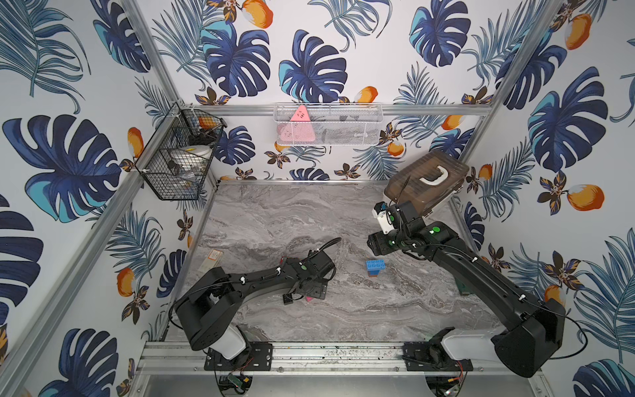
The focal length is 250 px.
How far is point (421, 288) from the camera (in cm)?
90.5
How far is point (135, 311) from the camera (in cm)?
74.1
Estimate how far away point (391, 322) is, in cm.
82.9
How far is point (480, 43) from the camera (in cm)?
79.6
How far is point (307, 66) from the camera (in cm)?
84.3
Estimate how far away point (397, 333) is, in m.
0.808
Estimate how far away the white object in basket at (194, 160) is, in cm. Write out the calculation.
Real span ≈ 11.0 cm
Edge pixels: (177, 160), (210, 160)
Span in pixels = 210 − 177 = 33 px
Depth = focal length × real span / span in pixels = 250 × 11.0 / 33 = 83.3 cm
